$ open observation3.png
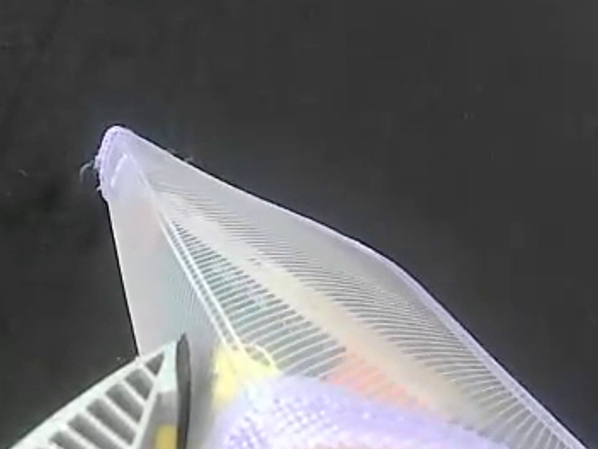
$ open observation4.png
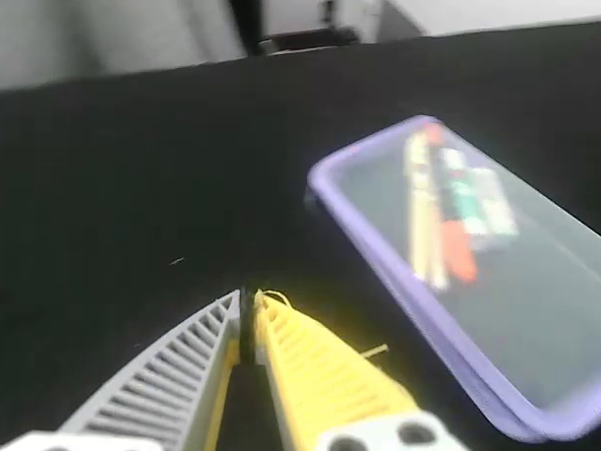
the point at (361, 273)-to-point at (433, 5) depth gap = 34.4 inches.
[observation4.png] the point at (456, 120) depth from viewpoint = 15.2 inches.
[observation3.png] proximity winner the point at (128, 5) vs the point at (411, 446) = The point at (411, 446).
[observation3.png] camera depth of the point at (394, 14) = 14.4 inches.
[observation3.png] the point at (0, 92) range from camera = 11.6 inches.
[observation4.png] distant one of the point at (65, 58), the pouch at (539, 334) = The point at (65, 58).
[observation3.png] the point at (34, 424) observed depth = 10.5 inches.
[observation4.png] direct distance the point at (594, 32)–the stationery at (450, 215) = 13.2 inches.
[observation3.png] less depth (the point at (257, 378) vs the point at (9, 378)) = The point at (257, 378).
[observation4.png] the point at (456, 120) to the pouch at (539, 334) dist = 7.7 inches.
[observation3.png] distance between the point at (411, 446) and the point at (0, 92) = 9.5 inches.
